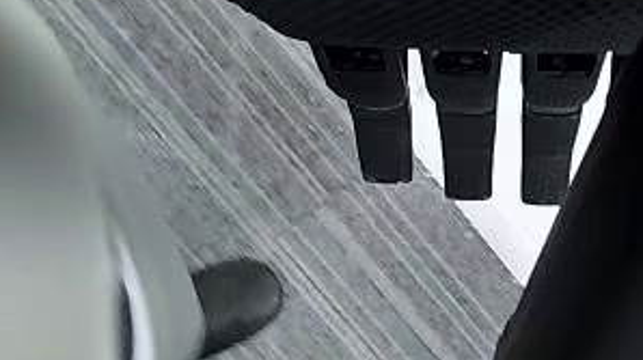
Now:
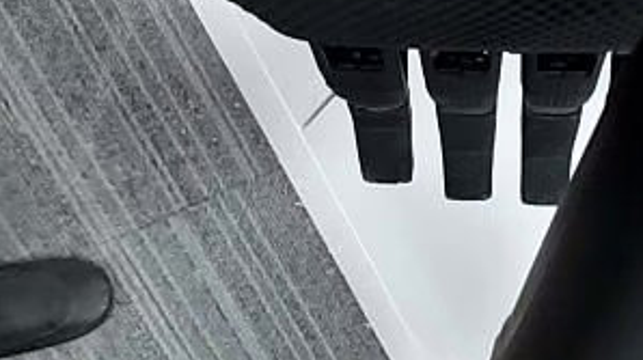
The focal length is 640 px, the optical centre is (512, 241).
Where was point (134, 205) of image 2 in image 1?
[283, 204]
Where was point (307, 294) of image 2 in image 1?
[451, 260]
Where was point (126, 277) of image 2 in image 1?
[289, 271]
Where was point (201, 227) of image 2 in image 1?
[345, 213]
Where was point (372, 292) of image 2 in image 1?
[512, 246]
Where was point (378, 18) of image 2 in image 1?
on the gripper
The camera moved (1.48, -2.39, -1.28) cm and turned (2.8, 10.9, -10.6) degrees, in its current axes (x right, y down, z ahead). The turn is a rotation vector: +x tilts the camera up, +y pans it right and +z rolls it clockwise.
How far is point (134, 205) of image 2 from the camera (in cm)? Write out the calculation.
Same point in image 1: (283, 204)
Lens distortion: small
Corrected for the turn = (283, 204) rotated by (-2.8, -10.9, 10.6) degrees = (145, 176)
Shift in y = 176 - 205 = -29 px
Pixels from centre = 176 - 241 = -65 px
Depth = (focal length · move down - pixels from centre · move ahead) / shift = (640 · (-2.39) - (-65) · (-1.28)) / (-29) = (-1529.6 - 83.2) / (-29) = -1612.8 / (-29) = 55.6 cm
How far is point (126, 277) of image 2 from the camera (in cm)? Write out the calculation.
Same point in image 1: (289, 271)
Lens distortion: small
Corrected for the turn = (289, 271) rotated by (-2.8, -10.9, 10.6) degrees = (136, 249)
Shift in y = 249 - 277 = -28 px
Pixels from centre = 249 - 241 = 8 px
Depth = (focal length · move down - pixels from centre · move ahead) / shift = (640 · (-2.39) - 8 · (-1.28)) / (-28) = (-1529.6 - (-10.24)) / (-28) = -1519.36 / (-28) = 54.3 cm
